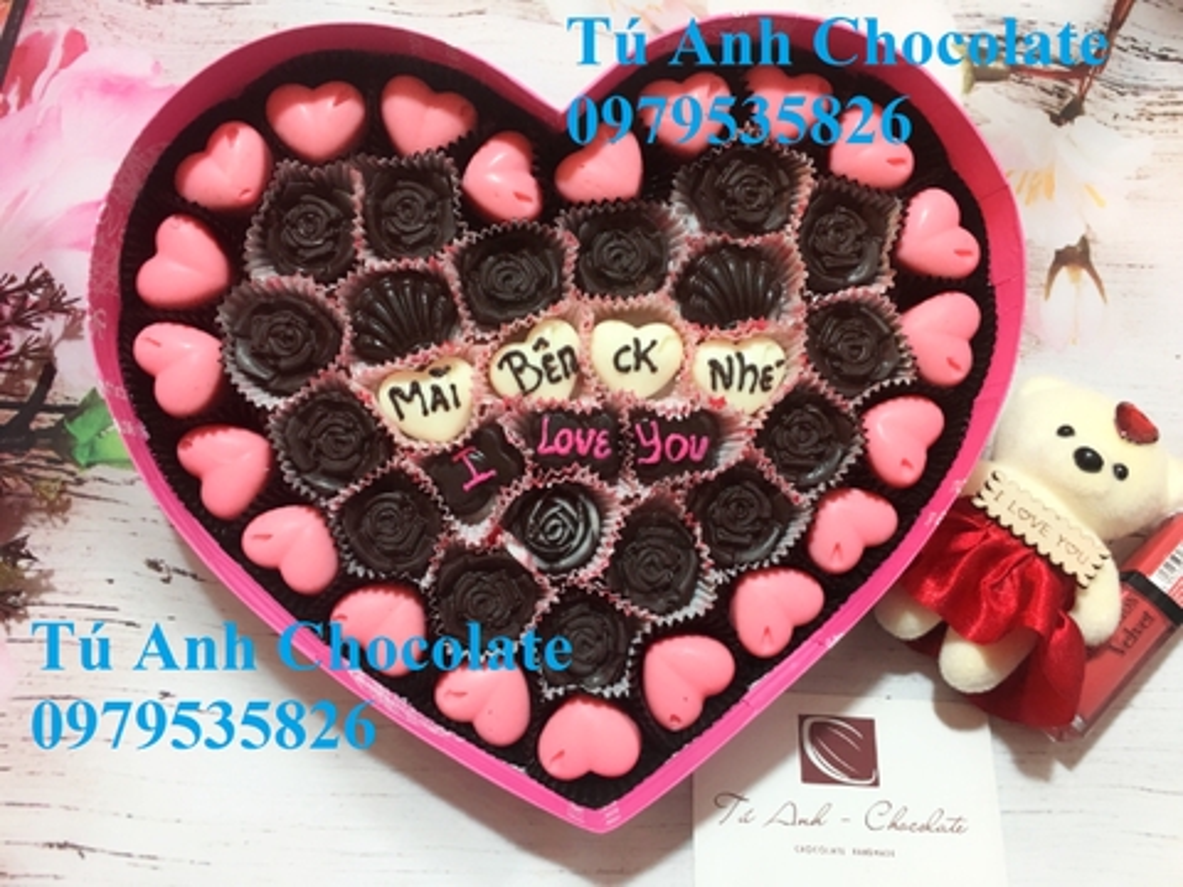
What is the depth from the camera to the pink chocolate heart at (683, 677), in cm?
28.6
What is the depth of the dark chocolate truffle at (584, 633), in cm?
30.5
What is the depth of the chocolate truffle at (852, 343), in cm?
30.2
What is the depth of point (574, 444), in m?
0.303
